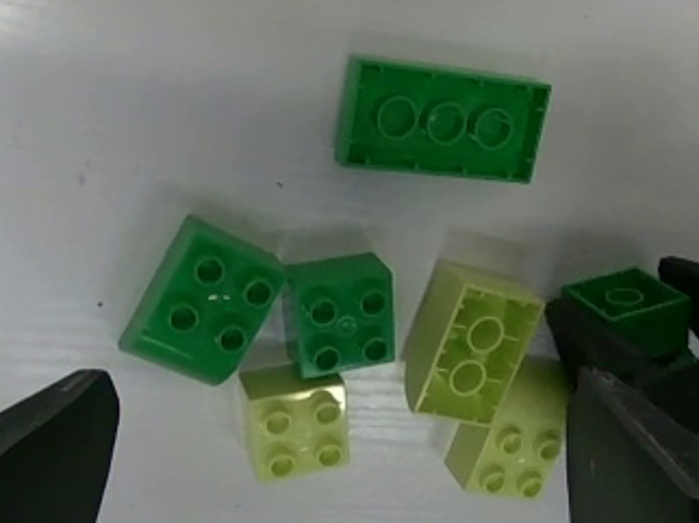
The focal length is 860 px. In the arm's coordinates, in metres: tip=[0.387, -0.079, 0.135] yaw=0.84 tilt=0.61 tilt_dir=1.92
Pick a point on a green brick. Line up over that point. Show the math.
Green brick: pixel (411, 118)
Where the gripper would land: (211, 239)
Offset right in the image ≈ 0.062 m
Offset up in the image ≈ 0.031 m
Image right, in the arm's axes = (cos(yaw), sin(yaw)) = (cos(0.84), sin(0.84)) = (0.667, 0.745)
Image up, in the arm's axes = (-sin(yaw), cos(yaw)) = (-0.745, 0.667)
Move = offset right × image right + offset up × image up = 0.062 × (0.667, 0.745) + 0.031 × (-0.745, 0.667) = (0.018, 0.067) m
Target = tip + move = (0.387, -0.079) + (0.018, 0.067) = (0.405, -0.012) m
Distance to move = √(0.018² + 0.067²) = 0.069 m
Already lined up (within 0.02 m)? 0.069 ≥ 0.02, so no
